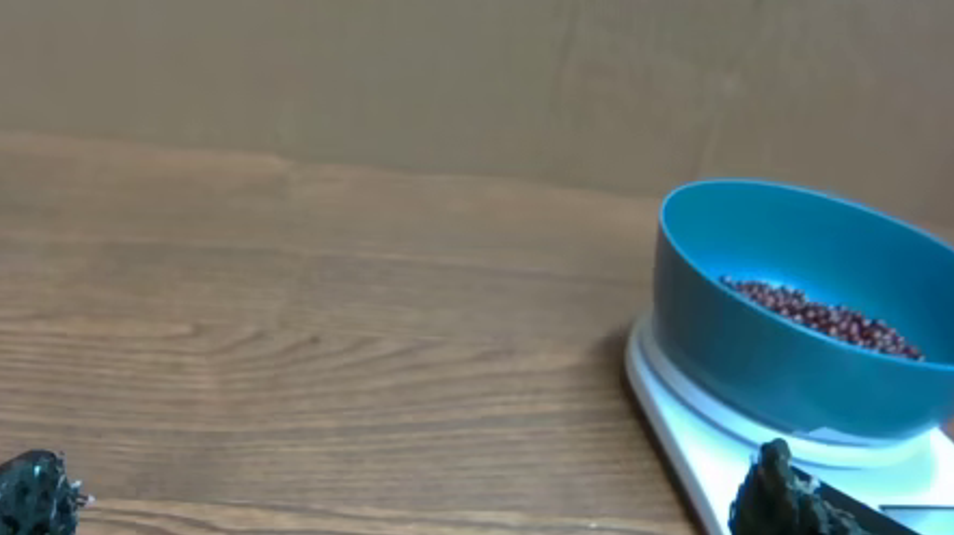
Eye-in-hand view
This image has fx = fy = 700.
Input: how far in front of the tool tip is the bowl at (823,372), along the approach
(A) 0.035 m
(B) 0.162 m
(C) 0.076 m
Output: (B) 0.162 m
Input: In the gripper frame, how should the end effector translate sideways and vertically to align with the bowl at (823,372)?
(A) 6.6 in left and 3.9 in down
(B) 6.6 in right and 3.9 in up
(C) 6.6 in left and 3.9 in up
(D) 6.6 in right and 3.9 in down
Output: (D) 6.6 in right and 3.9 in down
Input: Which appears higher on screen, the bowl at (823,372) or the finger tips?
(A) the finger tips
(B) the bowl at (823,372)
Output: (B) the bowl at (823,372)
